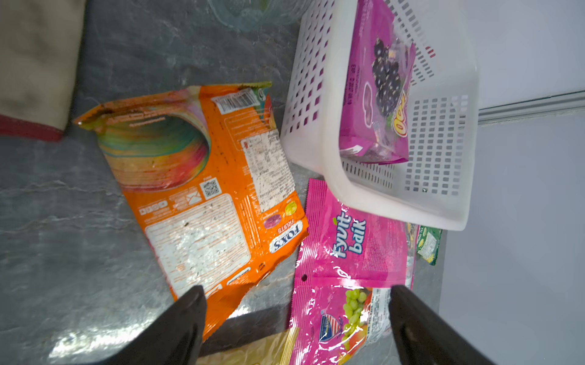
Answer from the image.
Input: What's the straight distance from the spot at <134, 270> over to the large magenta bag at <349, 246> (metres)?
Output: ~0.219 metres
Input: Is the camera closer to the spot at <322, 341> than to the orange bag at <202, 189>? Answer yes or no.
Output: no
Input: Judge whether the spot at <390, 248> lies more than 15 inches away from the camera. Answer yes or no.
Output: no
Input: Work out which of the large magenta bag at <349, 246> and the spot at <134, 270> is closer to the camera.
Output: the spot at <134, 270>
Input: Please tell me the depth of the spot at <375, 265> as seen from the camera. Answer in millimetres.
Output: ~276 millimetres
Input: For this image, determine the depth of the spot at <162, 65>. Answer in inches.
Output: ~5.9 inches
